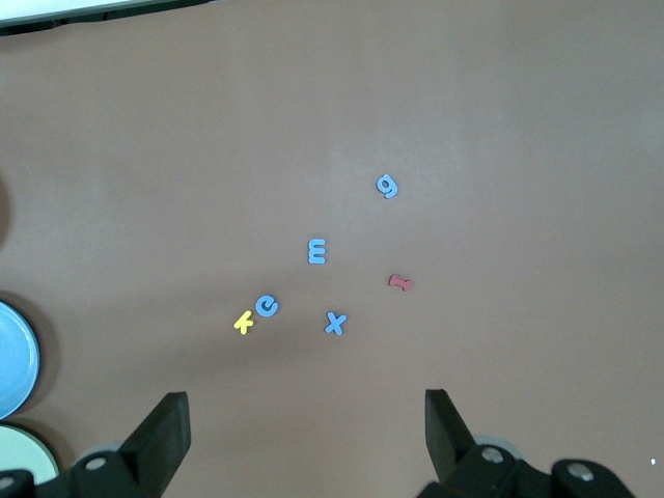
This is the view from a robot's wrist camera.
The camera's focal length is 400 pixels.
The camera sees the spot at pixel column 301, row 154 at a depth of 598 millimeters.
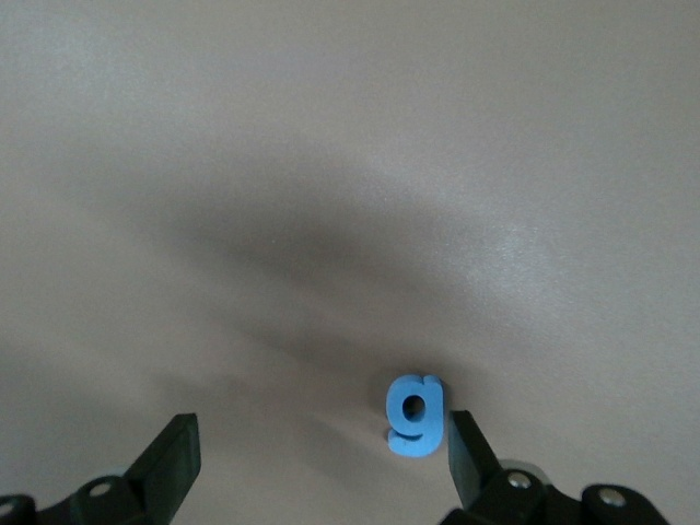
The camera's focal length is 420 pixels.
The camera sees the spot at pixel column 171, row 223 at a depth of 188 millimeters.
